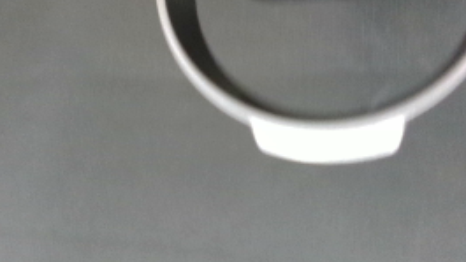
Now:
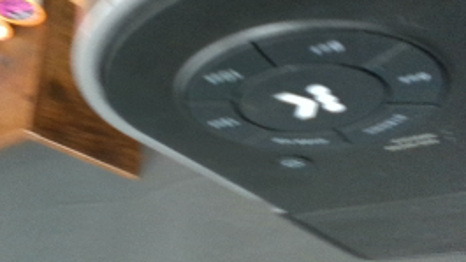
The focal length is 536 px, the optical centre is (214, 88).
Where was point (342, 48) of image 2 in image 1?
out of view
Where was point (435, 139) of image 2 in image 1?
out of view
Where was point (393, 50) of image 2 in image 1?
out of view
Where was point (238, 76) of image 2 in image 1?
out of view
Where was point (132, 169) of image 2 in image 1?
out of view
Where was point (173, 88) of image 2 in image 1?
out of view
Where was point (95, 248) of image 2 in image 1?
out of view
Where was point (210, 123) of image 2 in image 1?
out of view
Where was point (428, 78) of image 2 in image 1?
out of view
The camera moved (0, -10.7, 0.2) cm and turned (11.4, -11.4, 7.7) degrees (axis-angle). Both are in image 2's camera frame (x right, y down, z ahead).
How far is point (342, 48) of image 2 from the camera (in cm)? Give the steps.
In image 1: out of view, so can't triangulate
Depth by eye ≈ 11.8 cm
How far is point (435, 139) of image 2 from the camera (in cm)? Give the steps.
In image 1: out of view, so can't triangulate
Depth by eye ≈ 16.4 cm
